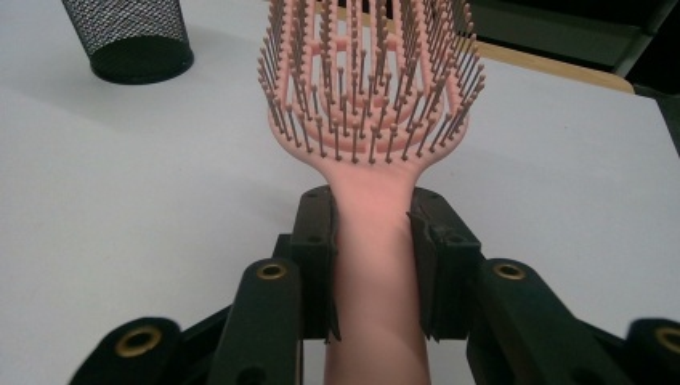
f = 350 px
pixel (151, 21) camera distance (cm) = 26
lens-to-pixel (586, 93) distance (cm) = 33
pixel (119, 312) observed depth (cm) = 16
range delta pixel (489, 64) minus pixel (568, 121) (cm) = 6
